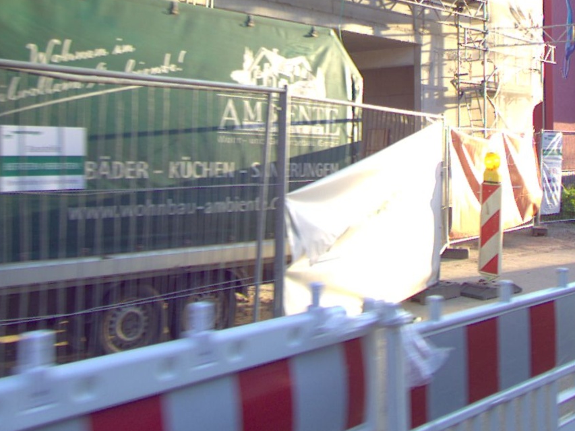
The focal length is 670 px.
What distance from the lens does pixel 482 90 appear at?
15.6 metres

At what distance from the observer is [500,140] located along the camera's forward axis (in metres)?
11.8

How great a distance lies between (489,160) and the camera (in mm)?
11451

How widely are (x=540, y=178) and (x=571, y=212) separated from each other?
2.38 m

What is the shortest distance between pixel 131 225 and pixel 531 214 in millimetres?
9897

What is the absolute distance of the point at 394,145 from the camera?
6.09 meters

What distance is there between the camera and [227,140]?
4.30m

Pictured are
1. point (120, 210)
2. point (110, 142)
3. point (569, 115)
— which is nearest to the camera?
point (110, 142)

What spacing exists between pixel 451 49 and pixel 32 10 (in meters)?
13.9

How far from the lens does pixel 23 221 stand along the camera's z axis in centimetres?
428

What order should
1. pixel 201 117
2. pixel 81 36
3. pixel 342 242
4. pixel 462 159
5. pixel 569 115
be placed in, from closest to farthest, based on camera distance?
pixel 81 36 < pixel 201 117 < pixel 342 242 < pixel 462 159 < pixel 569 115

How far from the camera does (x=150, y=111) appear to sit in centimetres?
420

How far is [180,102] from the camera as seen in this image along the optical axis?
15.6ft

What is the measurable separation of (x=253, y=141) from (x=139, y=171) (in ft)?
2.96

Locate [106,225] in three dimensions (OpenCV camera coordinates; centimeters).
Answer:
(-125, 6, 460)

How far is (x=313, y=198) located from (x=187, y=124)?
42.5 inches

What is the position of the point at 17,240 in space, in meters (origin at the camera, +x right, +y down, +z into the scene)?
(-1.67, 0.15, 4.12)

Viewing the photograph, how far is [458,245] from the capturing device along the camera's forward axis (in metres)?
11.7

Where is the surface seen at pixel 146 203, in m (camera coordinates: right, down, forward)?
(-0.99, -0.08, 4.68)

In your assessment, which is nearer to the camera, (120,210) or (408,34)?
(120,210)

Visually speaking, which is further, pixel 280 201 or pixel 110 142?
pixel 280 201

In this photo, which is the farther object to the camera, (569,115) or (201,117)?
(569,115)

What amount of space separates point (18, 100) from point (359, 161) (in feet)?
8.85
